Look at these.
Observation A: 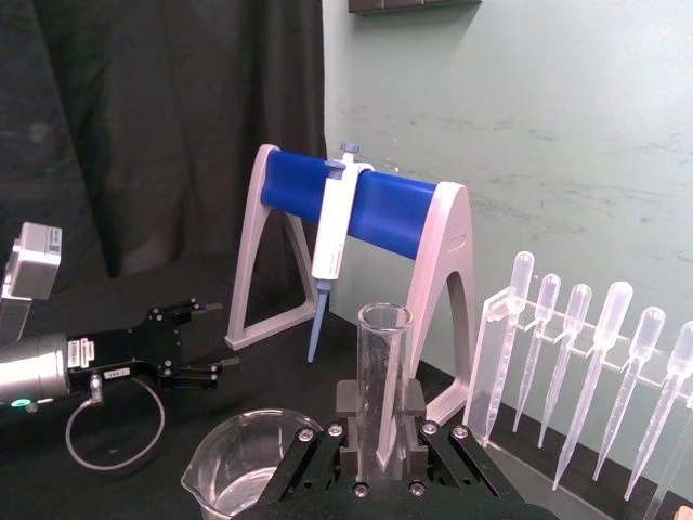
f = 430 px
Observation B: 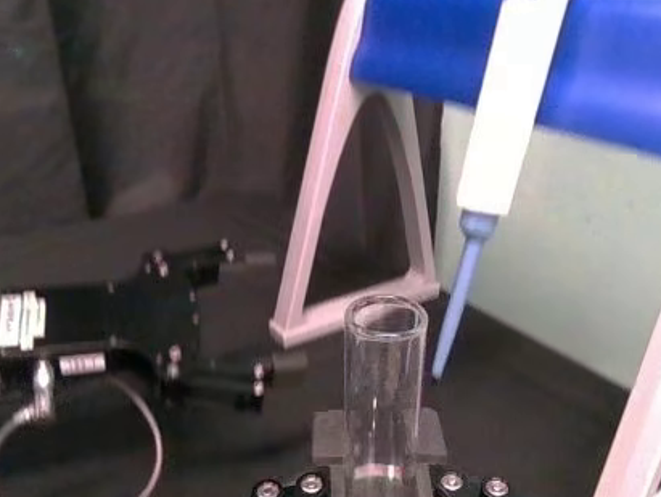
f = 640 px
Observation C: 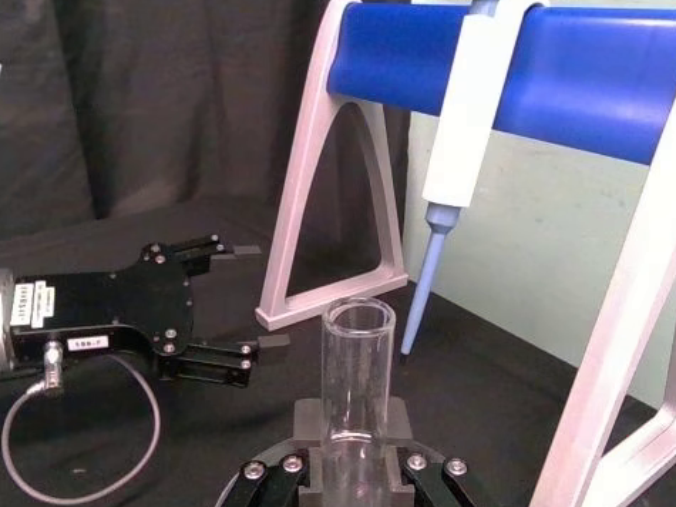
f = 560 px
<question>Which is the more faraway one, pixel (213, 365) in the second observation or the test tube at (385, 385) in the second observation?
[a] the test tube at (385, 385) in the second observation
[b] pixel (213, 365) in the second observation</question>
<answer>b</answer>
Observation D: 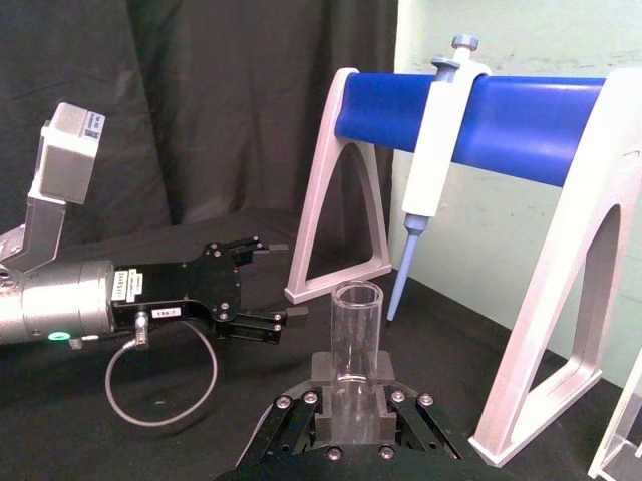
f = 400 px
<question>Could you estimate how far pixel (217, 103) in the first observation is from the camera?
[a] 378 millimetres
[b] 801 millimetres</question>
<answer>b</answer>
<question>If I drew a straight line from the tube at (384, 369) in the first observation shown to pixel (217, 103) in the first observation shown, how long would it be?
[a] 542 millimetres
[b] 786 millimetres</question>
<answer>b</answer>
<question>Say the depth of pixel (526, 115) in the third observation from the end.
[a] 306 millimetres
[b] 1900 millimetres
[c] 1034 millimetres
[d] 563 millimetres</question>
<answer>a</answer>
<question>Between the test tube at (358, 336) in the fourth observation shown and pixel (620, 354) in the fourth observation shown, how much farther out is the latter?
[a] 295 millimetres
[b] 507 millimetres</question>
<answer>b</answer>
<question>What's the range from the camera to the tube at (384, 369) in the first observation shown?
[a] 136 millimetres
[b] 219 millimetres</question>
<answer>a</answer>
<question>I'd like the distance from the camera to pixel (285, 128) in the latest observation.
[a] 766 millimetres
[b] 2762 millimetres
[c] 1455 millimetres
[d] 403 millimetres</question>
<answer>a</answer>
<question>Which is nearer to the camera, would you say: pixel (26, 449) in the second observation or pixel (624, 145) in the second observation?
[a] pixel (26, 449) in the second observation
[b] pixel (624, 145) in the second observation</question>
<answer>b</answer>
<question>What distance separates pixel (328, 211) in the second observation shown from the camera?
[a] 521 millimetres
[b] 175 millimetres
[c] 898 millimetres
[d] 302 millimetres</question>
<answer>c</answer>
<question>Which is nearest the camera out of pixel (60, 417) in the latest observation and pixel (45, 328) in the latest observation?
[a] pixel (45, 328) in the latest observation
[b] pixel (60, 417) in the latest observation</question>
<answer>a</answer>
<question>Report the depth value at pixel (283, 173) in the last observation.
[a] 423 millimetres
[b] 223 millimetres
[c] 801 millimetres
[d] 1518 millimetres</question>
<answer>c</answer>
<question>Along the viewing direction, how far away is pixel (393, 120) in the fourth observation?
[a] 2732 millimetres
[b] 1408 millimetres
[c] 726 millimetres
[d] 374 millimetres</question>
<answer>d</answer>
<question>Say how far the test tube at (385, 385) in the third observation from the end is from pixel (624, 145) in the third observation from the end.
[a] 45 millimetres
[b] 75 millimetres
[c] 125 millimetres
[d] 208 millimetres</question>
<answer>d</answer>
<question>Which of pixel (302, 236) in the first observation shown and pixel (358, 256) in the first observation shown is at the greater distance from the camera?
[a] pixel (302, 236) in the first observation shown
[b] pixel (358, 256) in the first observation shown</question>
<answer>b</answer>
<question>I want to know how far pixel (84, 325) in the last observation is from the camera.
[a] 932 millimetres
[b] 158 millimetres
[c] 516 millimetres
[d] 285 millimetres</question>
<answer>d</answer>
